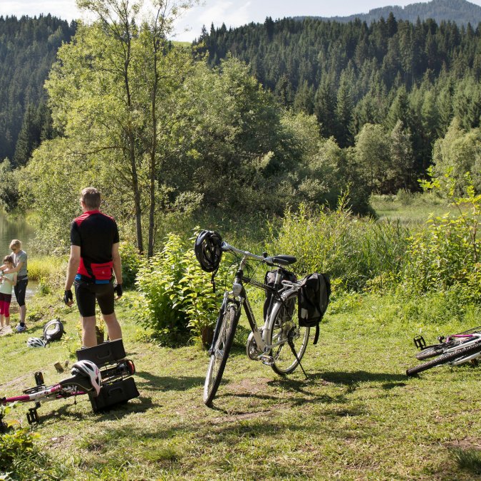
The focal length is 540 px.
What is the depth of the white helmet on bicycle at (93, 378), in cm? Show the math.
Edge pixels: (72, 365), (100, 391)
Physical size: about 34.7 cm
Apparent size = sqrt((100 - 72)^2 + (391 - 365)^2) = 38 px
Depth = focal length * physical size / apparent size = 540 * 34.7 / 38 = 493.1 cm
